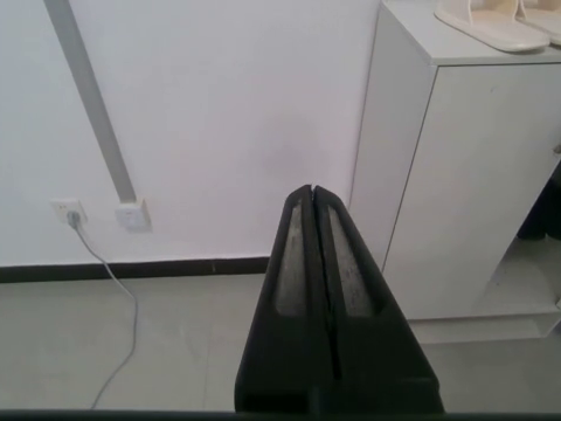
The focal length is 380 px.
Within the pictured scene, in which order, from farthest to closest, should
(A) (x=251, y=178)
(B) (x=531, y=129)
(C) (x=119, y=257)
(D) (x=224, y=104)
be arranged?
(C) (x=119, y=257) > (A) (x=251, y=178) > (D) (x=224, y=104) > (B) (x=531, y=129)

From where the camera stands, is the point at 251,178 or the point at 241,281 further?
the point at 241,281

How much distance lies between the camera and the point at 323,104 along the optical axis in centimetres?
92.3

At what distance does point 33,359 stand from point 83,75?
822mm

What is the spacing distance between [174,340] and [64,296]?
416 millimetres

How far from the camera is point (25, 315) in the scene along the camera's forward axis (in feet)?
3.928

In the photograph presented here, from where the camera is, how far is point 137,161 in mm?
996

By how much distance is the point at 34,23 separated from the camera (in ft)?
2.531

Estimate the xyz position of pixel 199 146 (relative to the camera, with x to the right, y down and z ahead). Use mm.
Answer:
(-208, -161, 978)

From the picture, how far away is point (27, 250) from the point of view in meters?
1.194

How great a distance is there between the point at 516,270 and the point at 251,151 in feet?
2.798

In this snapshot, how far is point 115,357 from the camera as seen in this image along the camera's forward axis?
110.4cm

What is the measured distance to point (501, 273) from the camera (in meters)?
1.128

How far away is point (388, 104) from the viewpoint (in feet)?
2.463

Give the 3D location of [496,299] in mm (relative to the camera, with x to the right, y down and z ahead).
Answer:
(602, 250, 1068)

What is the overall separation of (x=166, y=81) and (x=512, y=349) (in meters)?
1.211

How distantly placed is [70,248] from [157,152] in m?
0.482

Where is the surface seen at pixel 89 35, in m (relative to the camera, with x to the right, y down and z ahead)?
(-0.394, -0.360, 0.793)

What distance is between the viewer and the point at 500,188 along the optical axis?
0.722m

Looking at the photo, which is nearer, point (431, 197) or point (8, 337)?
point (431, 197)

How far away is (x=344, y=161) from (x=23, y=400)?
3.477 feet

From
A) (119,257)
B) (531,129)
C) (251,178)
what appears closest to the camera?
(531,129)

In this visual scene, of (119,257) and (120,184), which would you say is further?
(119,257)
